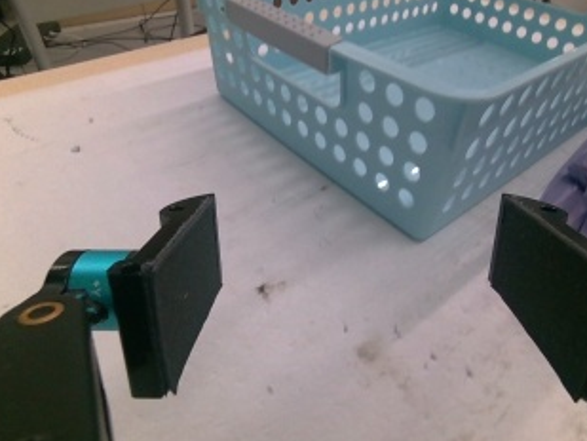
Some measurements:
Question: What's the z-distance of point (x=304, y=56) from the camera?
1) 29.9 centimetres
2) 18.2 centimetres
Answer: 2)

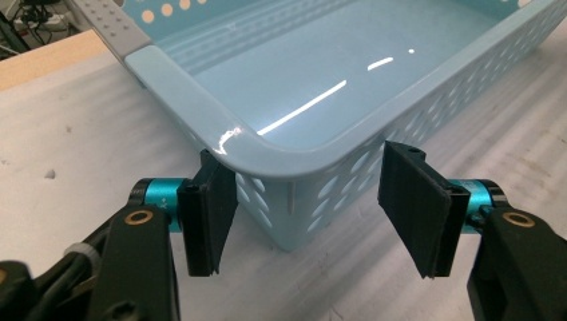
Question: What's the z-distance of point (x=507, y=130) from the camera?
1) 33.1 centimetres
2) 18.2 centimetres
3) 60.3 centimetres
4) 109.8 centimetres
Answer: 2)

